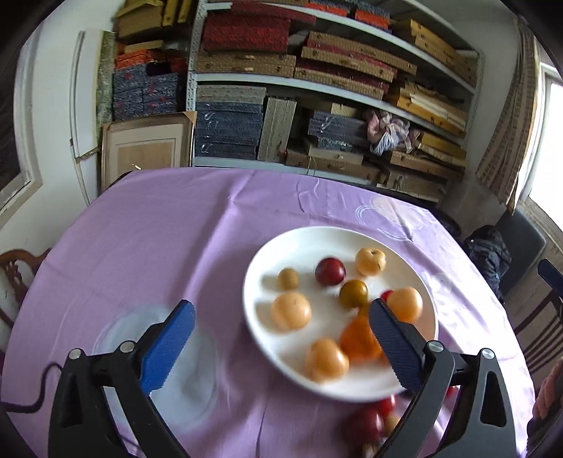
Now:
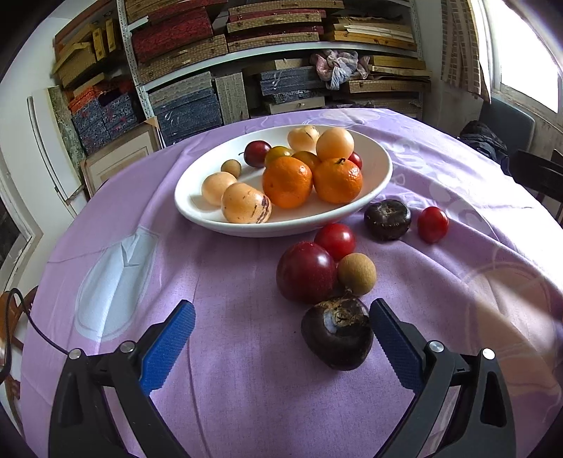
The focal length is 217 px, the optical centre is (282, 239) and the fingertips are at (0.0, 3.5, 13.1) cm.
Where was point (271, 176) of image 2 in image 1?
[356, 340]
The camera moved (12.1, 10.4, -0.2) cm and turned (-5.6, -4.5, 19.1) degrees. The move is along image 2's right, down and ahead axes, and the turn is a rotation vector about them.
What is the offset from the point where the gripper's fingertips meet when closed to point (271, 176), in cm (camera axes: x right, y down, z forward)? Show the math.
In image 1: (356, 340)
Lens distortion: too large to triangulate
Depth ~ 18.6 cm
Right of the camera ~ -1.0 cm
Down from the camera ~ -5.6 cm
From the fingertips = (right, down, depth) - fingertips = (-1.0, -5.6, 18.6) - (0.0, 3.5, 13.1) = (-1.0, -9.1, 5.5) cm
Between the fingers? no
